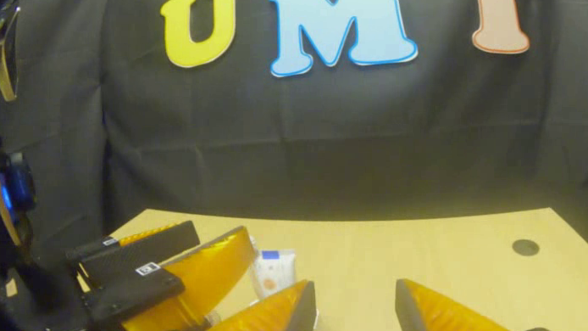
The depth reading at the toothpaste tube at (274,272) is 24.8cm.
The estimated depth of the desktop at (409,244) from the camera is 44.8cm.
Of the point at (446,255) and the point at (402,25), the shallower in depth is the point at (446,255).
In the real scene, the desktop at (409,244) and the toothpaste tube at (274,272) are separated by 30.8cm, point to point.
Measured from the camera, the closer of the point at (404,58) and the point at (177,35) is the point at (404,58).
